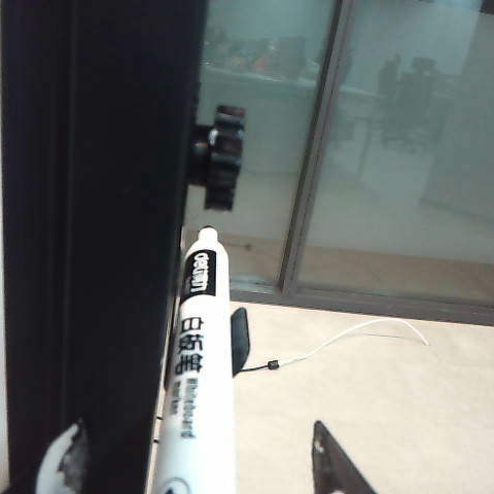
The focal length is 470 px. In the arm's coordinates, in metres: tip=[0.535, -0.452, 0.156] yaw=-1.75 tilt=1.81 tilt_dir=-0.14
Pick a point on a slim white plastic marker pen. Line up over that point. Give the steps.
Slim white plastic marker pen: pixel (201, 360)
Going straight down, the gripper lands at: (201, 427)
Gap right in the image ~ -0.003 m
Gap up in the image ~ 0.010 m
Image right, in the arm's axes = (cos(yaw), sin(yaw)) = (cos(-1.75), sin(-1.75)) = (-0.178, -0.984)
Image up, in the arm's axes = (-sin(yaw), cos(yaw)) = (0.984, -0.178)
Move = gap right * image right + gap up * image up = -0.003 * (-0.178, -0.984) + 0.010 * (0.984, -0.178) = (0.010, 0.001) m
New position = tip + move = (0.535, -0.452) + (0.010, 0.001) = (0.545, -0.451) m
Distance to move = sqrt(0.010**2 + 0.001**2) = 0.010 m
Lined up to begin with (within 0.02 m)? 0.010 < 0.02, so yes
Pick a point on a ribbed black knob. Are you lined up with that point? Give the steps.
Ribbed black knob: pixel (219, 155)
Going straight down, the gripper lands at: (201, 427)
Gap right in the image ~ -0.005 m (as if seen from straight overhead; perspective puts the point's pixel right of the landing spot)
Gap up in the image ~ 0.011 m
Image right, in the arm's axes = (cos(yaw), sin(yaw)) = (cos(-1.75), sin(-1.75)) = (-0.178, -0.984)
Image up, in the arm's axes = (-sin(yaw), cos(yaw)) = (0.984, -0.178)
Move = gap right * image right + gap up * image up = -0.005 * (-0.178, -0.984) + 0.011 * (0.984, -0.178) = (0.012, 0.003) m
New position = tip + move = (0.535, -0.452) + (0.012, 0.003) = (0.547, -0.449) m
Distance to move = sqrt(0.012**2 + 0.003**2) = 0.012 m
Lined up (within 0.02 m)? 0.012 < 0.02, so yes
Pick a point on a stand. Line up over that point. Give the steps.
Stand: pixel (101, 248)
Going straight down, the gripper lands at: (201, 427)
Gap right in the image ~ -0.025 m
Gap up in the image ~ 0.006 m
Image right, in the arm's axes = (cos(yaw), sin(yaw)) = (cos(-1.75), sin(-1.75)) = (-0.178, -0.984)
Image up, in the arm's axes = (-sin(yaw), cos(yaw)) = (0.984, -0.178)
Move = gap right * image right + gap up * image up = -0.025 * (-0.178, -0.984) + 0.006 * (0.984, -0.178) = (0.010, 0.024) m
New position = tip + move = (0.535, -0.452) + (0.010, 0.024) = (0.545, -0.428) m
Distance to move = sqrt(0.010**2 + 0.024**2) = 0.026 m
Lined up to begin with (within 0.02 m)? 0.026 >= 0.02, so no
